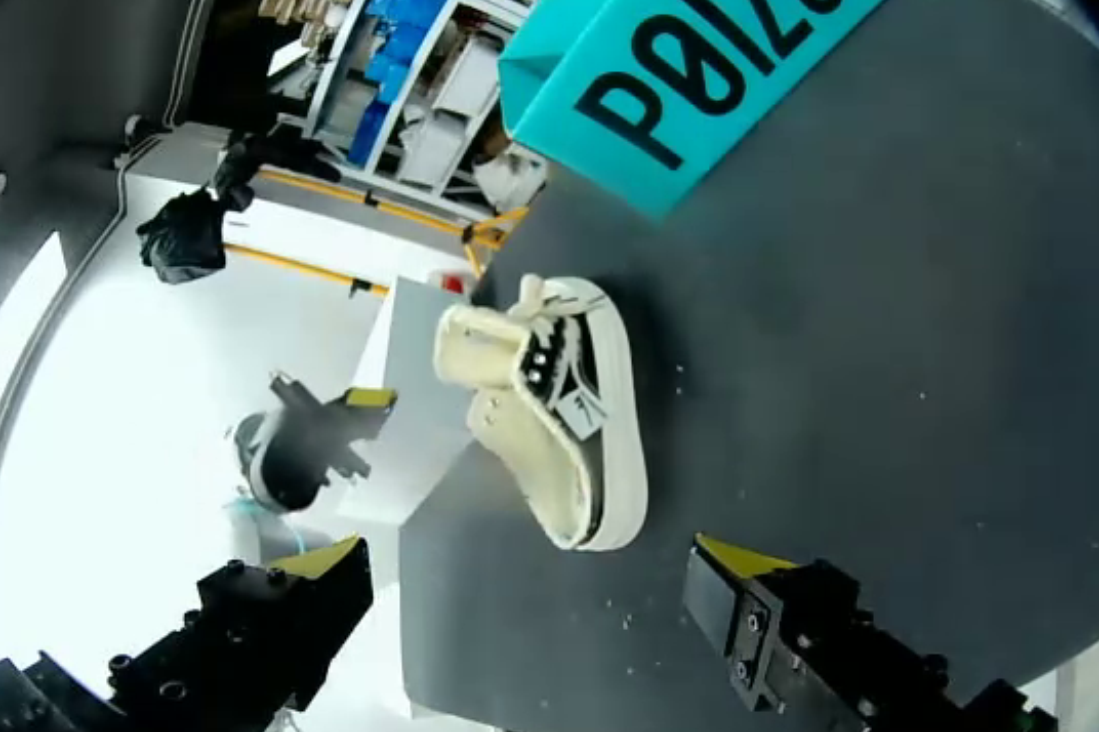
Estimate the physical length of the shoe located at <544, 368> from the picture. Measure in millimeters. 190 millimeters
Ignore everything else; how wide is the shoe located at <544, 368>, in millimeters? 125 millimeters
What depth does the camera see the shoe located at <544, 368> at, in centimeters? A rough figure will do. 31 centimeters
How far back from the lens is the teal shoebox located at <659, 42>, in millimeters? 215 millimeters
